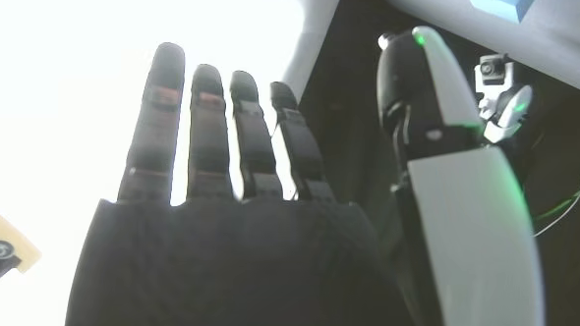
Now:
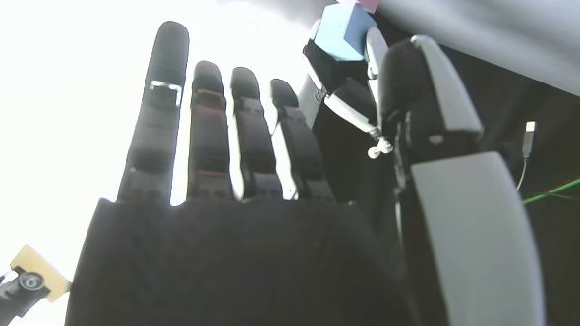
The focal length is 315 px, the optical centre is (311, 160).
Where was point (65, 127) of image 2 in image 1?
[37, 88]
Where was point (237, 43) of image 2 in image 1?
[225, 7]
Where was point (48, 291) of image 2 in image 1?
[19, 261]
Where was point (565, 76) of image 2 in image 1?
[557, 58]
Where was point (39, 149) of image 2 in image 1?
[8, 111]
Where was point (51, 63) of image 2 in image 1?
[20, 16]
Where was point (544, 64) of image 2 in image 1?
[537, 45]
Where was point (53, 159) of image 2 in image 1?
[24, 123]
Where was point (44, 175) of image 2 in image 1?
[14, 139]
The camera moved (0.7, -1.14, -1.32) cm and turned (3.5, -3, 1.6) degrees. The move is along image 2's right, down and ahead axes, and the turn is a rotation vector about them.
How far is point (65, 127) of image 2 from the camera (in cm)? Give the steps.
Match in image 1: (37, 88)
Lens distortion: too large to triangulate
Estimated depth ≈ 37.2 cm
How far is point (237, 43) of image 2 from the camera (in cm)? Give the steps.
Match in image 1: (225, 7)
Lens distortion: small
Corrected for the turn = (225, 7) rotated by (-3.5, 3, -1.6) degrees = (241, 34)
Disparity in y = 34 - 43 = -9 px, too small to triangulate
Estimated depth ≈ 52.2 cm
